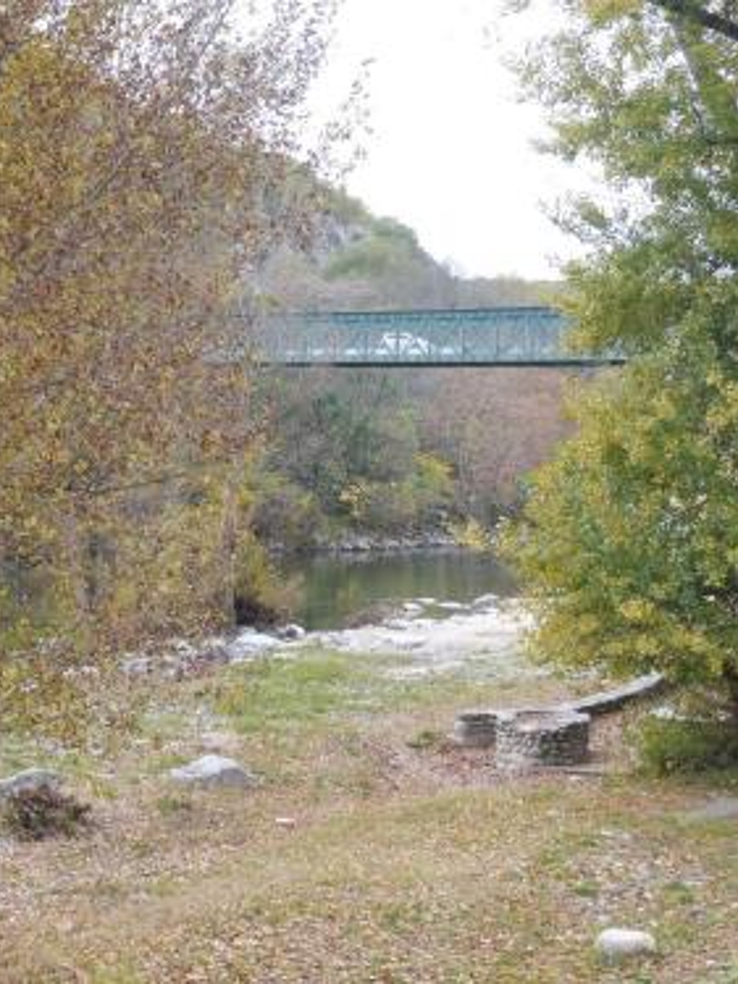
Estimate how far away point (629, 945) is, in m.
7.547
